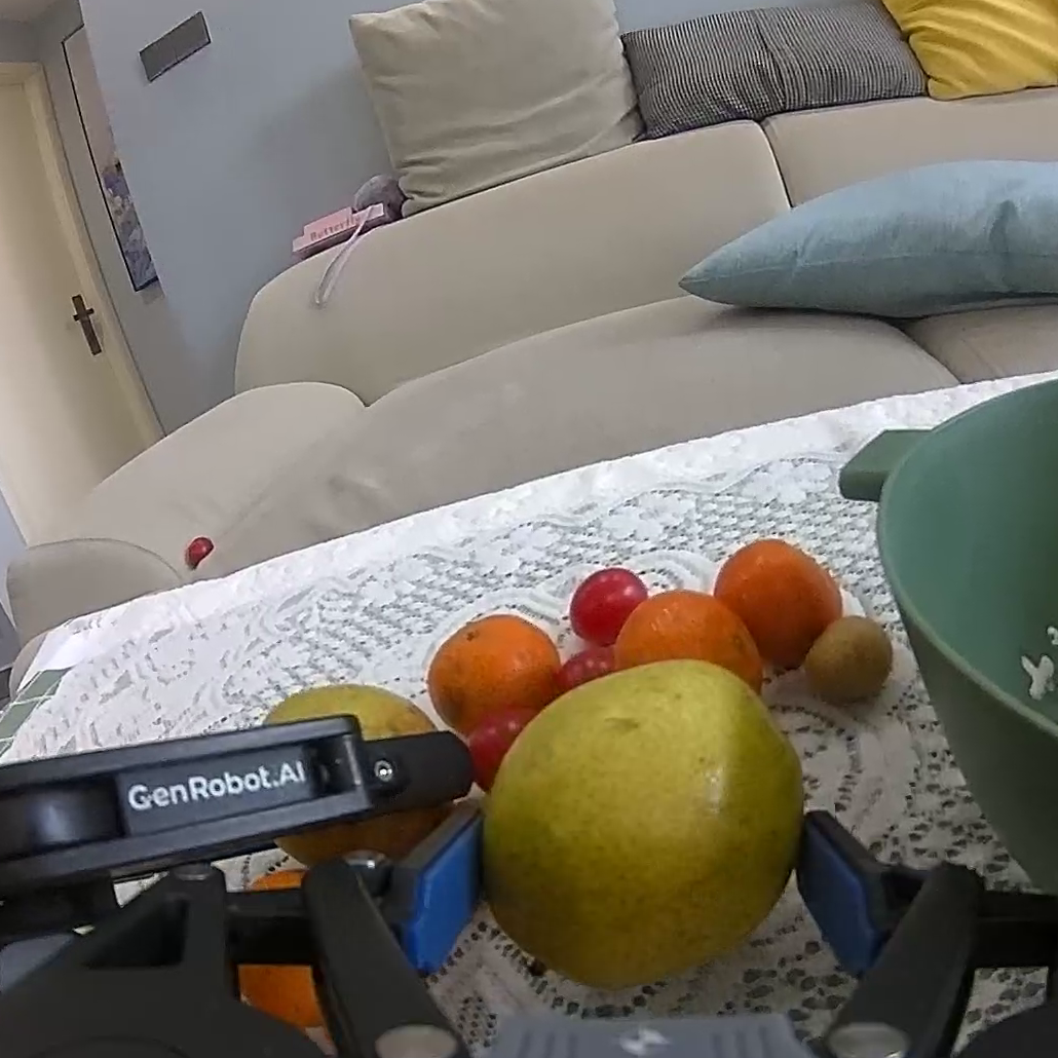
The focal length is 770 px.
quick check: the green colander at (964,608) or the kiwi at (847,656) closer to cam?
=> the green colander
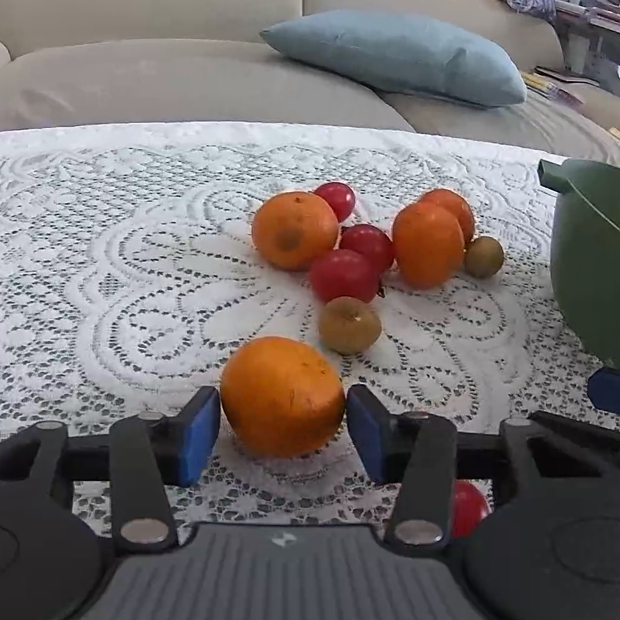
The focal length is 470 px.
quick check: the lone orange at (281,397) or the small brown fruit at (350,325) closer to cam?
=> the lone orange
